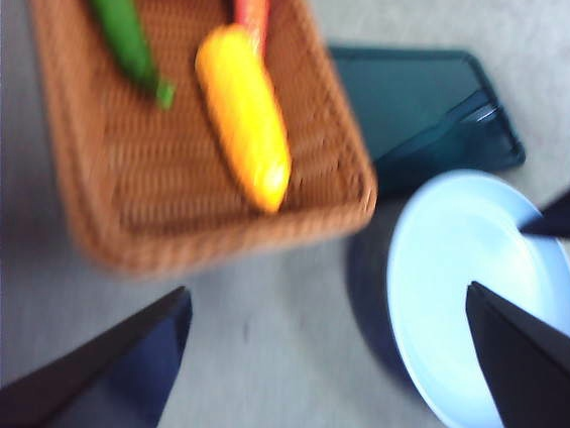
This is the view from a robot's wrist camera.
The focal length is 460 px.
**what's the side-to-side gap from the fingers to the brown wicker basket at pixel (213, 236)**
left: 2.7 in

**What's the approach-axis offset to the yellow-orange corn from the fingertips?**
8.6 in

**How far the fingers are from the green pepper?**
11.5 in

**How far am I from the flat black tray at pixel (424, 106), measured at the fingertips?**
16.0 in

**Where's the yellow-orange corn relative to the claw, left or right?**
left

